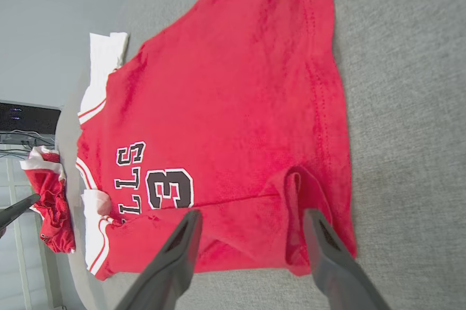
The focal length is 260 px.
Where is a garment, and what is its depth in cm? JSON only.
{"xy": [43, 167], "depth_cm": 49.7}
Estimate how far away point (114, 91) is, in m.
0.294
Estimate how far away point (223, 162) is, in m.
0.194
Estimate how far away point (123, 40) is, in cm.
30.6
